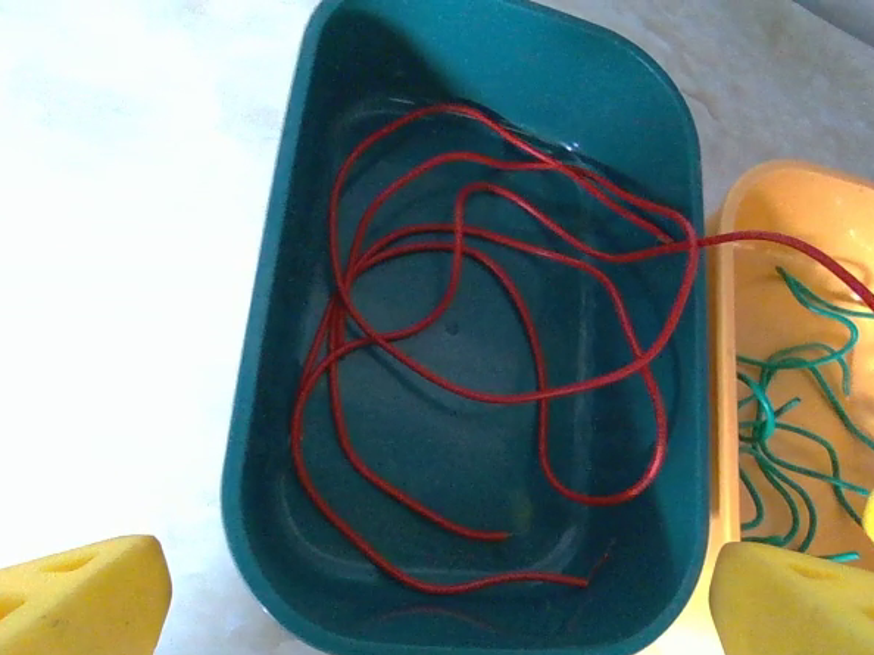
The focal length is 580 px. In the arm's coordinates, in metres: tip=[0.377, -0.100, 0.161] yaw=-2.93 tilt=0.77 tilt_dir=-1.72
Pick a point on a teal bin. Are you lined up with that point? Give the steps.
Teal bin: pixel (562, 89)
Spot straight below the gripper: (318, 534)
Error right in the picture ≈ 0.093 m
Error up in the picture ≈ 0.196 m
Picture right, in the arm's axes = (cos(yaw), sin(yaw)) = (cos(-2.93), sin(-2.93)) = (-0.978, -0.210)
Picture up, in the arm's axes = (-sin(yaw), cos(yaw)) = (0.210, -0.978)
Move = error right * picture right + error up * picture up = 0.093 * (-0.978, -0.210) + 0.196 * (0.210, -0.978) = (-0.050, -0.211) m
Goal = tip + move = (0.377, -0.100) + (-0.050, -0.211) = (0.327, -0.311) m
Length of the move = sqrt((-0.050)^2 + (-0.211)^2) = 0.217 m
Lined up (within 0.02 m)? 0.217 >= 0.02, so no
